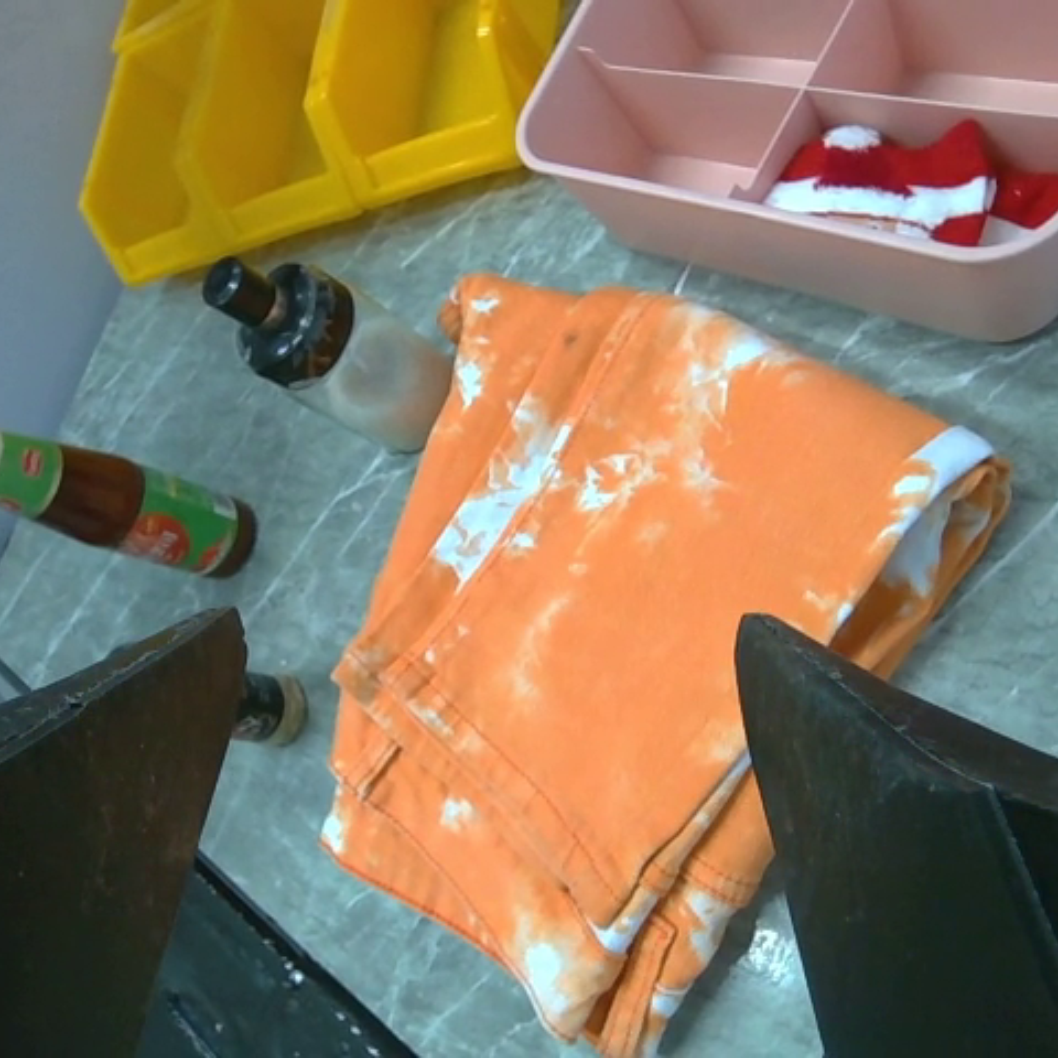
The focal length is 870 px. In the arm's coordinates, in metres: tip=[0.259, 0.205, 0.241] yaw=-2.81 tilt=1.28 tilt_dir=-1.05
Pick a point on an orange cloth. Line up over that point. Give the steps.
Orange cloth: at (646, 474)
Where the gripper would land: (834, 749)
Error right in the picture ≈ -0.055 m
Error up in the picture ≈ 0.113 m
Picture right, in the arm's axes = (cos(yaw), sin(yaw)) = (cos(-2.81), sin(-2.81)) = (-0.946, -0.326)
Picture up, in the arm's axes = (-sin(yaw), cos(yaw)) = (0.326, -0.946)
Move = error right × picture right + error up × picture up = -0.055 × (-0.946, -0.326) + 0.113 × (0.326, -0.946) = (0.089, -0.089) m
Goal = tip + move = (0.259, 0.205) + (0.089, -0.089) = (0.348, 0.116) m
Length of the move = √(0.089² + (-0.089)²) = 0.126 m
Already lined up (within 0.02 m)? 0.126 ≥ 0.02, so no
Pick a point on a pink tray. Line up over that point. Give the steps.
Pink tray: at (671, 109)
Where the gripper would land: (834, 749)
Error right in the picture ≈ -0.025 m
Error up in the picture ≈ 0.287 m
Picture right, in the arm's axes = (cos(yaw), sin(yaw)) = (cos(-2.81), sin(-2.81)) = (-0.946, -0.326)
Picture up, in the arm's axes = (-sin(yaw), cos(yaw)) = (0.326, -0.946)
Move = error right × picture right + error up × picture up = -0.025 × (-0.946, -0.326) + 0.287 × (0.326, -0.946) = (0.117, -0.263) m
Goal = tip + move = (0.259, 0.205) + (0.117, -0.263) = (0.376, -0.058) m
Length of the move = √(0.117² + (-0.263)²) = 0.288 m
Already lined up (within 0.02 m)? 0.288 ≥ 0.02, so no
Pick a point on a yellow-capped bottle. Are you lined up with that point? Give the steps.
Yellow-capped bottle: at (98, 497)
Where the gripper would land: (834, 749)
Error right in the picture ≈ -0.334 m
Error up in the picture ≈ 0.138 m
Picture right, in the arm's axes = (cos(yaw), sin(yaw)) = (cos(-2.81), sin(-2.81)) = (-0.946, -0.326)
Picture up, in the arm's axes = (-sin(yaw), cos(yaw)) = (0.326, -0.946)
Move = error right × picture right + error up × picture up = -0.334 × (-0.946, -0.326) + 0.138 × (0.326, -0.946) = (0.361, -0.022) m
Goal = tip + move = (0.259, 0.205) + (0.361, -0.022) = (0.620, 0.183) m
Length of the move = √(0.361² + (-0.022)²) = 0.362 m
Lined up (within 0.02 m)? 0.362 ≥ 0.02, so no
